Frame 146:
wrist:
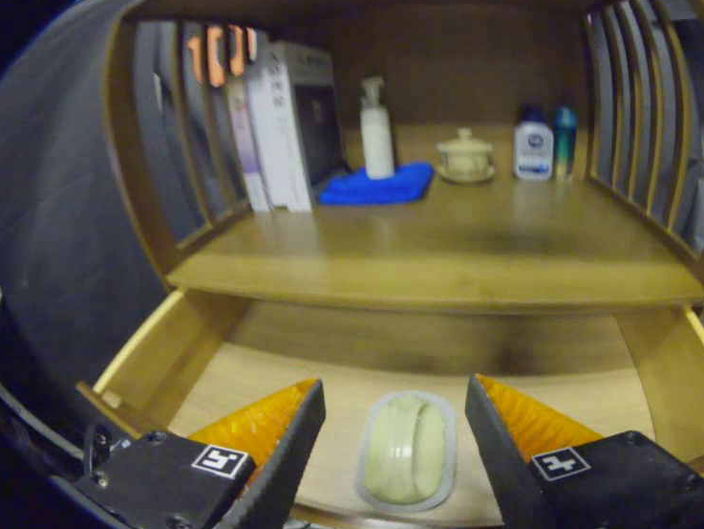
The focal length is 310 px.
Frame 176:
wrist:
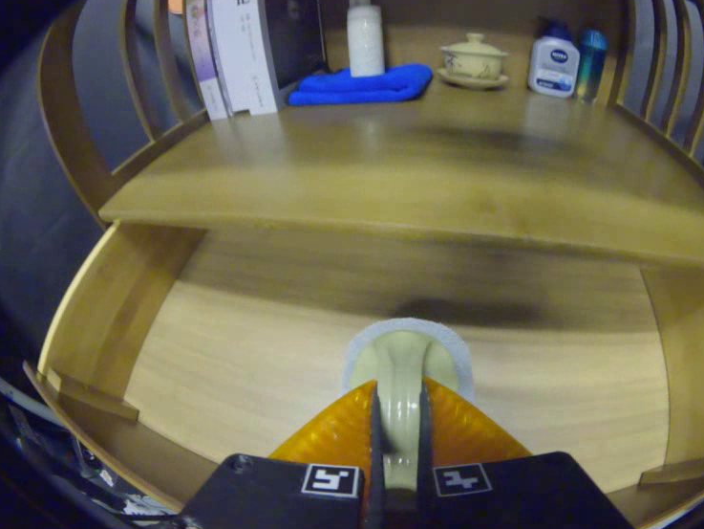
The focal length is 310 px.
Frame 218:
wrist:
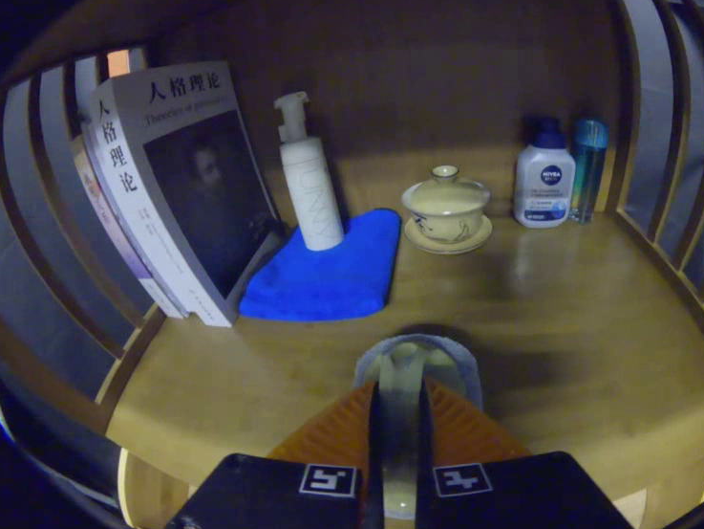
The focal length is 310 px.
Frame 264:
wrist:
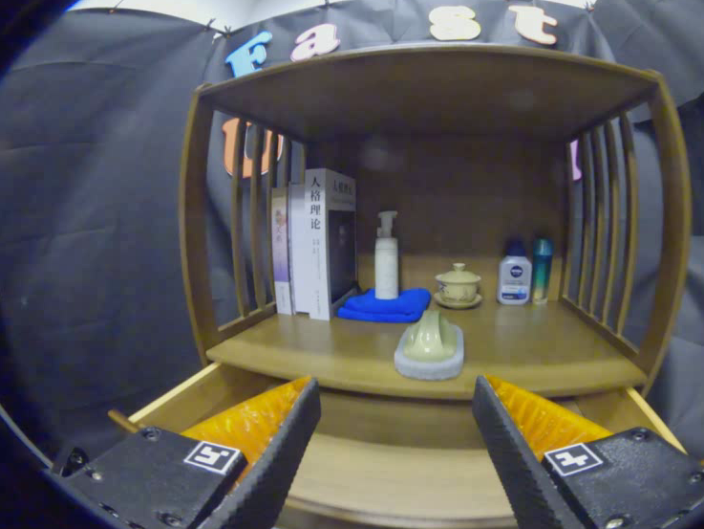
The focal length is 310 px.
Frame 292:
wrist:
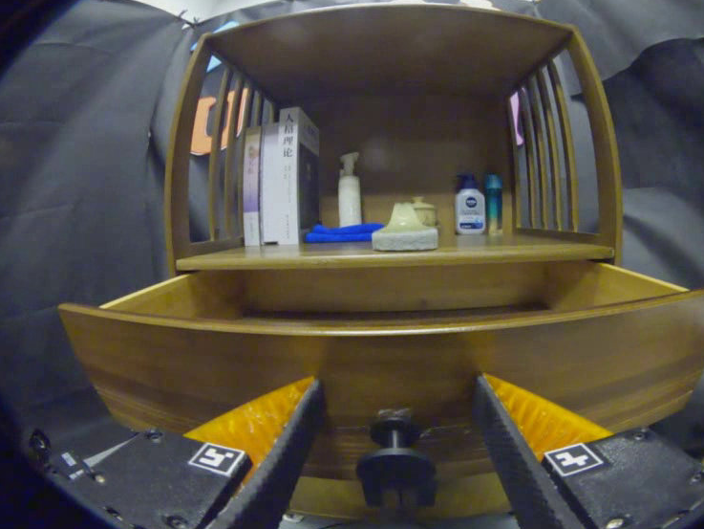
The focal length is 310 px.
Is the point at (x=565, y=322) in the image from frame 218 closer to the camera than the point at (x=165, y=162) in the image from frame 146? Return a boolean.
True
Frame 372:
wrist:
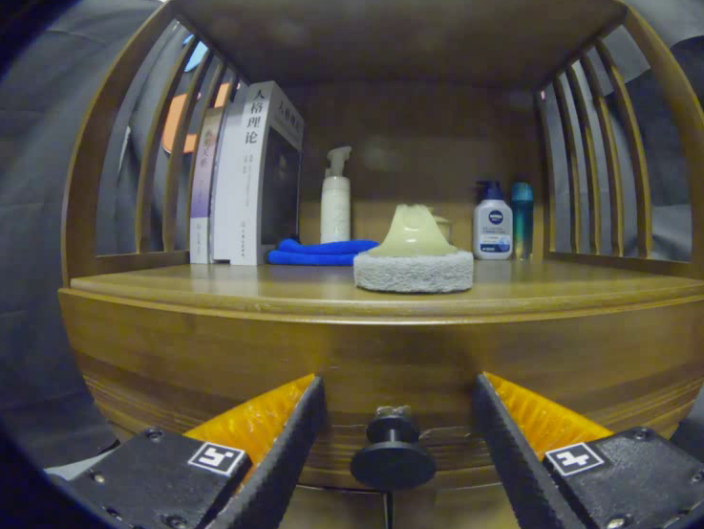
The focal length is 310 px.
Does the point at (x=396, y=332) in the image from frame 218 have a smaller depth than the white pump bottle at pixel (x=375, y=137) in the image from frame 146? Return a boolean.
True
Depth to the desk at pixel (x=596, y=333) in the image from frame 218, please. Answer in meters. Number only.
0.166
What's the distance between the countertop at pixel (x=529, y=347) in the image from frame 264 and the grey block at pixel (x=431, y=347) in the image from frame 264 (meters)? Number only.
0.152
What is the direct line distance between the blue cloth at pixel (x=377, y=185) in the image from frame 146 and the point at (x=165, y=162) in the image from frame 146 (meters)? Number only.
0.916
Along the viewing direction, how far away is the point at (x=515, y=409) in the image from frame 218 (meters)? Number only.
0.145
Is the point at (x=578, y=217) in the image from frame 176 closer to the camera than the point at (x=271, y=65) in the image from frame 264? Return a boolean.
True
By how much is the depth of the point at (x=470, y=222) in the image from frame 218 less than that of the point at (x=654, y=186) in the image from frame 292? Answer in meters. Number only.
0.273
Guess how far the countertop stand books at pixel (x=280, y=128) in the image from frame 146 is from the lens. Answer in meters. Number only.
0.346
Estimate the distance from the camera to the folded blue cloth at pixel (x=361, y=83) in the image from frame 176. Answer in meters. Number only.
0.258
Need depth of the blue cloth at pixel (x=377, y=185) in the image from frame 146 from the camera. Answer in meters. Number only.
0.384
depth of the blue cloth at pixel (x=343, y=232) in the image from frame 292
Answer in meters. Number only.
0.502
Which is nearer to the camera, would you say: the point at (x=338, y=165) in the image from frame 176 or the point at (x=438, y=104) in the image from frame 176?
point at (x=338, y=165) in the image from frame 176
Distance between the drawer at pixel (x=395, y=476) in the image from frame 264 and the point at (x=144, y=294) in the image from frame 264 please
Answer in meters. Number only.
1.067
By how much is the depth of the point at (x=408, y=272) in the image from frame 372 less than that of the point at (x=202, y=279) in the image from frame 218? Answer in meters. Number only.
0.077
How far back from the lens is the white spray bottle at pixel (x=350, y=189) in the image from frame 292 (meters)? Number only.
0.587
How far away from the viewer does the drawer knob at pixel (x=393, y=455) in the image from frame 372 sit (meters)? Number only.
0.101
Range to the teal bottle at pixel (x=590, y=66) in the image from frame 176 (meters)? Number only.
0.220
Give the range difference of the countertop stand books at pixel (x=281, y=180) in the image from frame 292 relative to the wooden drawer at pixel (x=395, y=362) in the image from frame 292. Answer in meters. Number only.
0.348
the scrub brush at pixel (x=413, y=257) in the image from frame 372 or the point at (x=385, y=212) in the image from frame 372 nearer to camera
scrub brush at pixel (x=413, y=257) in the image from frame 372
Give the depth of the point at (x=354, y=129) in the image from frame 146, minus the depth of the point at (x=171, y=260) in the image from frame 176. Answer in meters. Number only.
0.181
